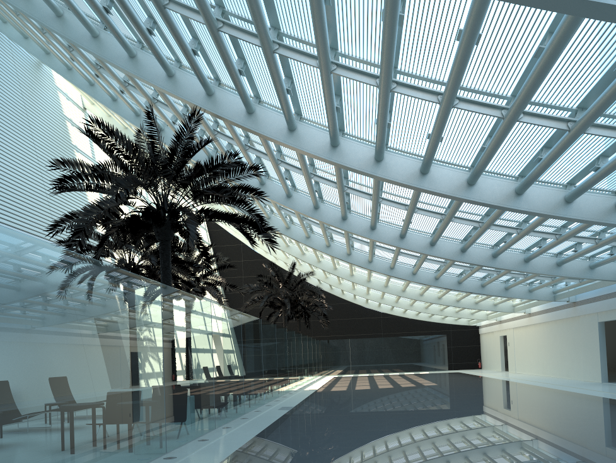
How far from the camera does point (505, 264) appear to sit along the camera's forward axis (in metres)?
16.9

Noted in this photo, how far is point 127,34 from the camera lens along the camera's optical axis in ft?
42.0

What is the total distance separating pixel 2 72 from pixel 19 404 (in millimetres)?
18239

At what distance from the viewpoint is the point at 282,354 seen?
20.8m

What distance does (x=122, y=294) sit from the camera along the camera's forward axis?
23.5 feet

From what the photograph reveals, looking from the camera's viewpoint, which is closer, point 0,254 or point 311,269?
point 0,254

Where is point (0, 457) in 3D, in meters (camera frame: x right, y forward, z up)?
(-2.60, 4.39, -1.88)

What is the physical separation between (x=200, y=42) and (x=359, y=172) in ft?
12.6

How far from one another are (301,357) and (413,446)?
1953cm

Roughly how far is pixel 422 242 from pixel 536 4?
1206cm

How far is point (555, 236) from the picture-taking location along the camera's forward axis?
1405 centimetres

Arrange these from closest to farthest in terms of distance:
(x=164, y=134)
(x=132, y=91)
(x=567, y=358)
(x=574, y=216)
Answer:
(x=574, y=216) < (x=132, y=91) < (x=164, y=134) < (x=567, y=358)

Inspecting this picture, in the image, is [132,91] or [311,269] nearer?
[132,91]

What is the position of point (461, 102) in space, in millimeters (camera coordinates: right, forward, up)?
(2282, 8645, 1862)

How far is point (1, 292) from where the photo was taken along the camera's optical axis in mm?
4756

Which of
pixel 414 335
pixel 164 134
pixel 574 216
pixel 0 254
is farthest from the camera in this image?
pixel 414 335

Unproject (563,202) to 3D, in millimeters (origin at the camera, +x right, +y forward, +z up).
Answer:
(5032, 11079, 548)

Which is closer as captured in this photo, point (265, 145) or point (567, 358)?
point (265, 145)

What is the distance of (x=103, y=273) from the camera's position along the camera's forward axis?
22.0 feet

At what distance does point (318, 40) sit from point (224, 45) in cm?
224

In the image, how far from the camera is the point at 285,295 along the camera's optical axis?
32.6m

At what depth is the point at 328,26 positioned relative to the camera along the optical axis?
8471 mm

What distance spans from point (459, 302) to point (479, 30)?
23.4m
